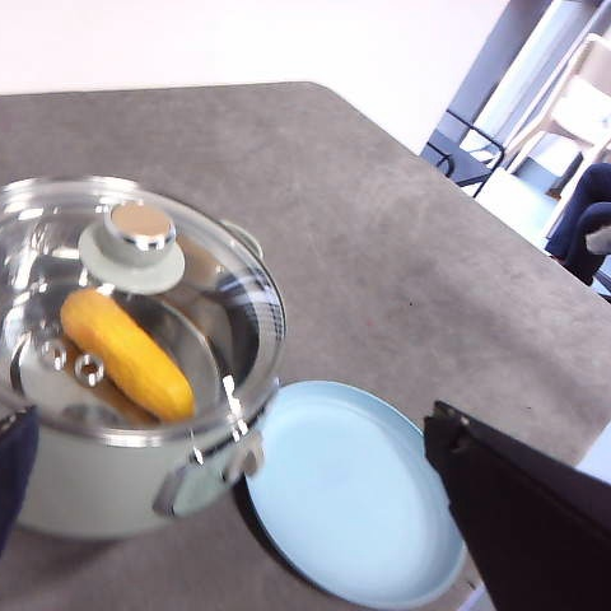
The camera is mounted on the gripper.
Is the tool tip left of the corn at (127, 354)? no
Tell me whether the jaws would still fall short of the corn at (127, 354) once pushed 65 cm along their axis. no
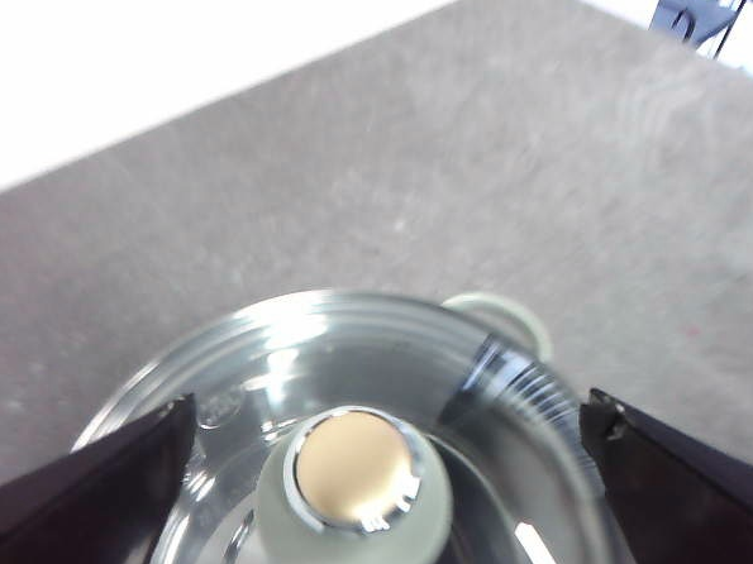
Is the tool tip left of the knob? no
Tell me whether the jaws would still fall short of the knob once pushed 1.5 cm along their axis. yes
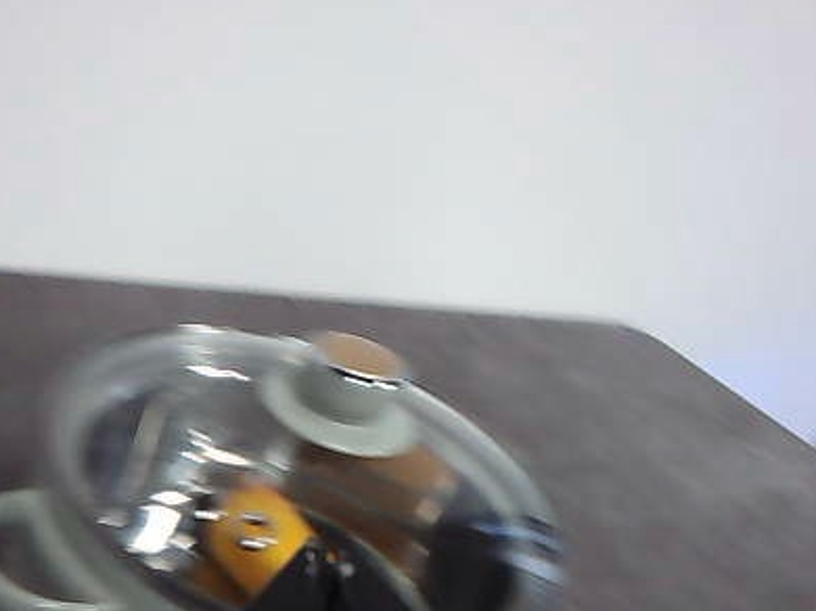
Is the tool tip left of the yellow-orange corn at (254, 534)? no
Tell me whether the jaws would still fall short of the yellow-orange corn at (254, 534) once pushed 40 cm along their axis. no
